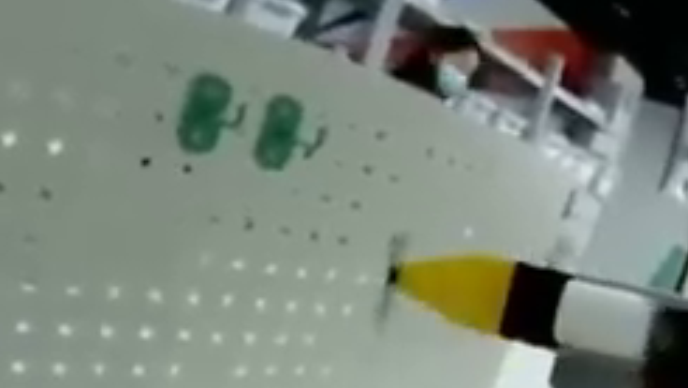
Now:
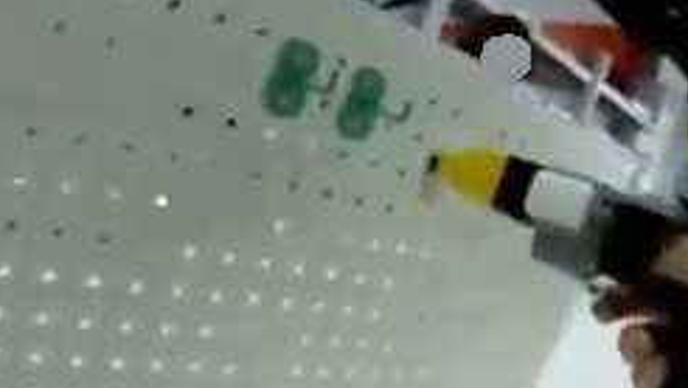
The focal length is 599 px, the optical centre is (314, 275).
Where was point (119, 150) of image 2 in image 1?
[37, 196]
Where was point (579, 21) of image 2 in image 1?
[530, 26]
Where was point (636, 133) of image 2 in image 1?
[592, 133]
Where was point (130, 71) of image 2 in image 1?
[42, 118]
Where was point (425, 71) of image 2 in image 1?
[342, 95]
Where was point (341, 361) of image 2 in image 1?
out of view
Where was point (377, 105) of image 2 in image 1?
[294, 133]
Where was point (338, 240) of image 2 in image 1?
[265, 270]
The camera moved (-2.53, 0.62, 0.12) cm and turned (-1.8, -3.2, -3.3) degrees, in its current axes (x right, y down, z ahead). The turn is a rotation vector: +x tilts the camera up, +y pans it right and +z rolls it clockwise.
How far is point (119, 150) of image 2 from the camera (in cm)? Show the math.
In image 1: (37, 196)
Lens distortion: too large to triangulate
Depth: about 29.1 cm
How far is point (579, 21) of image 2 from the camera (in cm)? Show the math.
In image 1: (530, 26)
Lens distortion: too large to triangulate
Depth: about 383.1 cm
